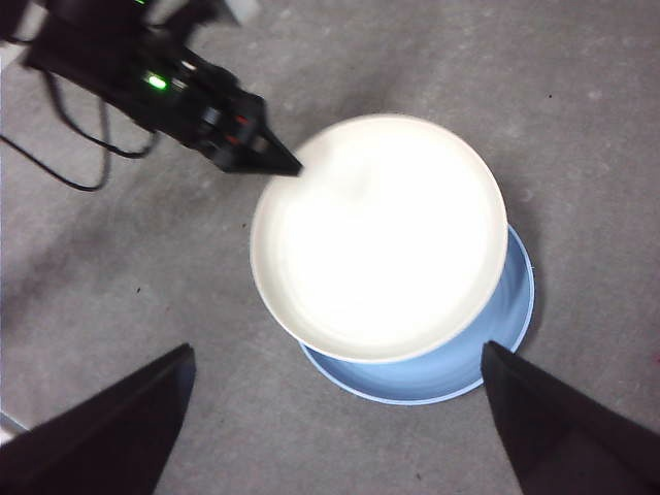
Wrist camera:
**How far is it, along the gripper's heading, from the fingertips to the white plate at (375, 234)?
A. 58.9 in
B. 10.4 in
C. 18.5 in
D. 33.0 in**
B. 10.4 in

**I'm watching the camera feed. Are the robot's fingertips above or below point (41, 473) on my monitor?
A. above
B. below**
A. above

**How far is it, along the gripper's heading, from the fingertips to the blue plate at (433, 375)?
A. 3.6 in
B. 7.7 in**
B. 7.7 in

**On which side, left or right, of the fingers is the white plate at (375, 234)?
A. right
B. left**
A. right

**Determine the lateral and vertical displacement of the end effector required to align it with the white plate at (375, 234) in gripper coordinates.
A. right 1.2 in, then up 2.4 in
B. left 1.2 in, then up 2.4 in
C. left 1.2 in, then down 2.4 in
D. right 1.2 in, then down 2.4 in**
D. right 1.2 in, then down 2.4 in

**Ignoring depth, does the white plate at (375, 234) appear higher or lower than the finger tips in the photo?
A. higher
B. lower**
A. higher

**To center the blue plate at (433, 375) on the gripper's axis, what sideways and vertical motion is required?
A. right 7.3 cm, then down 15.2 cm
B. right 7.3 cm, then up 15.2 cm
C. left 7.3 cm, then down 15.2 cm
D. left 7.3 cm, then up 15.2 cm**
A. right 7.3 cm, then down 15.2 cm

